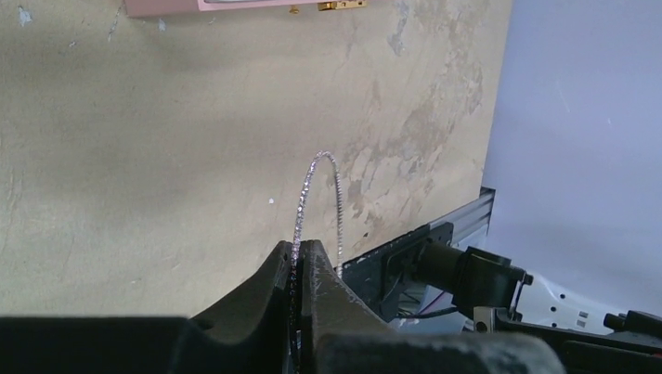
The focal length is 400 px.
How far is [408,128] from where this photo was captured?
1.646ft

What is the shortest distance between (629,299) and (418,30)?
0.593m

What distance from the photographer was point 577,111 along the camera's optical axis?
2.255ft

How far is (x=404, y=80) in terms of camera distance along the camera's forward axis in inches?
18.51

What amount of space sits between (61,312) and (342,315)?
235mm

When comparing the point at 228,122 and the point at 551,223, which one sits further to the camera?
the point at 551,223

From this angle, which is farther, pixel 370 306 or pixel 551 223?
pixel 551 223

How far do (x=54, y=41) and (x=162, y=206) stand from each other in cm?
11.7

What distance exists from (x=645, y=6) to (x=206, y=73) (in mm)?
686

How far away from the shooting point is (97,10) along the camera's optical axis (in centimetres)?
21.4

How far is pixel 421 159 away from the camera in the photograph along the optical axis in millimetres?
548

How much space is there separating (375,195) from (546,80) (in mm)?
449

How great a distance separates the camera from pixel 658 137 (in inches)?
24.53

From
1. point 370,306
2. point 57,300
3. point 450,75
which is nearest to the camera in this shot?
point 57,300

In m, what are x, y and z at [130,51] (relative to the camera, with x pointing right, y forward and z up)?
(-0.119, 0.232, 0.081)

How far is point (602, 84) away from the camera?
25.94 inches

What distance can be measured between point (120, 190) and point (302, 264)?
7.17 inches

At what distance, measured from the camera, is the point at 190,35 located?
25.8cm

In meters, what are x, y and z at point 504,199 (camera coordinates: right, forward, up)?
(0.344, 0.794, -0.026)

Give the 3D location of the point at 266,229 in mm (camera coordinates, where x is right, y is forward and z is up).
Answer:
(-58, 355, -38)

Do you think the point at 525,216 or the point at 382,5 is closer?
the point at 382,5

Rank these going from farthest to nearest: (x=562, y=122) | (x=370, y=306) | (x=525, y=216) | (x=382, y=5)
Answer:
(x=525, y=216), (x=562, y=122), (x=370, y=306), (x=382, y=5)

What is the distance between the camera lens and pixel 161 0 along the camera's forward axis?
196 millimetres
